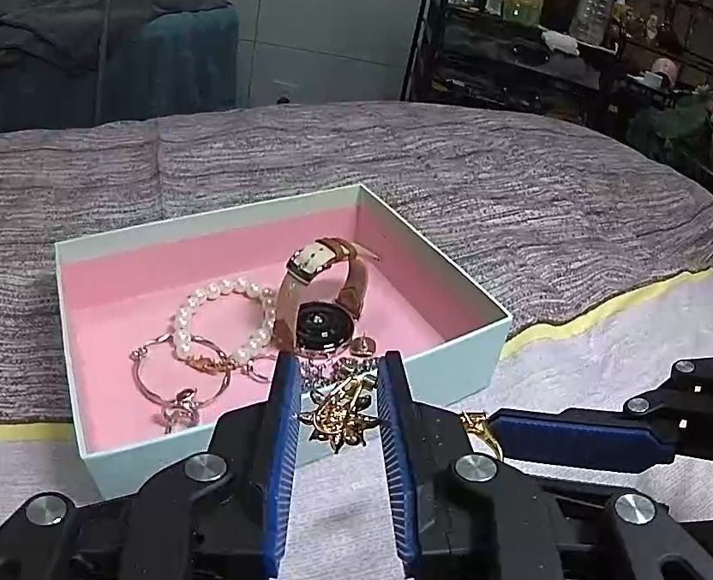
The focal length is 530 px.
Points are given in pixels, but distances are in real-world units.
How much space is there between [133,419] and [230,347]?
70 mm

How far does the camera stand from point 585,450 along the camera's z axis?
0.472 feet

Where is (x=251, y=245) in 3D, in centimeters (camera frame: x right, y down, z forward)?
(-6.5, -2.7, 32.3)

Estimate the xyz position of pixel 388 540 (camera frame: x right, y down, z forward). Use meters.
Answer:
(0.014, 0.103, 0.199)

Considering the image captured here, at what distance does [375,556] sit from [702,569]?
0.157 metres

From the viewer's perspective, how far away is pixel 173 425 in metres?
0.234

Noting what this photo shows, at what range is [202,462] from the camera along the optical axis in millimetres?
83

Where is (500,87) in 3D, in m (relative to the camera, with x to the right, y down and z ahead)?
(0.264, -0.360, 0.881)

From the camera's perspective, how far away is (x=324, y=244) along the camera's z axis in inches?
10.46

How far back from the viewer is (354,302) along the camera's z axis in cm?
30.0

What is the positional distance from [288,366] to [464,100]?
869 millimetres

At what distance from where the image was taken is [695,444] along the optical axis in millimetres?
133

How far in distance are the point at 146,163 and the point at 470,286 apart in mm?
322

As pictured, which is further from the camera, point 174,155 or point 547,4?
point 547,4

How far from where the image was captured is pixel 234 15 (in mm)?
1167

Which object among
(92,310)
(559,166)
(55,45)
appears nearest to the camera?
(92,310)

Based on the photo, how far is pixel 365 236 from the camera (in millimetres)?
351

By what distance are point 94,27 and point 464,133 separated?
0.694 m

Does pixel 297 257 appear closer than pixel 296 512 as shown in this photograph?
No

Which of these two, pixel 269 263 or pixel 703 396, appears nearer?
pixel 703 396

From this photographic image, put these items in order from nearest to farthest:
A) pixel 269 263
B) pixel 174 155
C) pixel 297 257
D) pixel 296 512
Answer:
pixel 296 512 < pixel 297 257 < pixel 269 263 < pixel 174 155

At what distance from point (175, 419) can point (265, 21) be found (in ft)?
4.627

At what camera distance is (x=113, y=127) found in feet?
1.653
